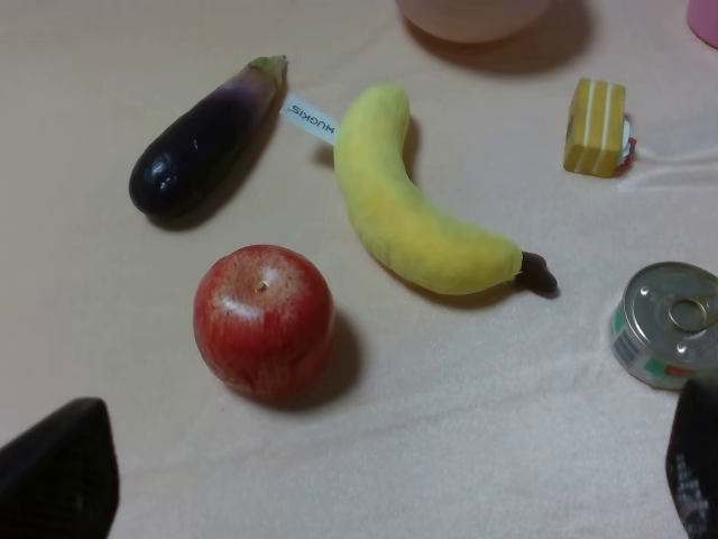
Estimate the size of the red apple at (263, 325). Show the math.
Physical size ≈ 8.2 cm
Edge pixels: (263, 245), (263, 399)
Size in pixels = 399 - 245 = 154 px
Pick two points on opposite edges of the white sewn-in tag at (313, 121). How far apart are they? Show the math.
Physical size ≈ 3.8 cm
Edge pixels: (283, 103), (334, 134)
Size in pixels = sqrt((334 - 283)^2 + (134 - 103)^2) = 60 px
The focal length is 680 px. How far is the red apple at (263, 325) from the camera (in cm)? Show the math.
Depth = focal length * physical size / size in pixels = 680 * 8.2 / 154 = 36.2 cm
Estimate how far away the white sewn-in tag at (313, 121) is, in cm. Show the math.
Depth = focal length * physical size / size in pixels = 680 * 3.8 / 60 = 43.1 cm
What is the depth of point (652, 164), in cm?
47.2
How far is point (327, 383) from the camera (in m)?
0.385
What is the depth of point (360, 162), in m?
0.414
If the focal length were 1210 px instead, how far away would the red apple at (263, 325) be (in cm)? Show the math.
Depth = focal length * physical size / size in pixels = 1210 * 8.2 / 154 = 64.4 cm
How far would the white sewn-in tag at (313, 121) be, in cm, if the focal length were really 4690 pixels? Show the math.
Depth = focal length * physical size / size in pixels = 4690 * 3.8 / 60 = 297.0 cm
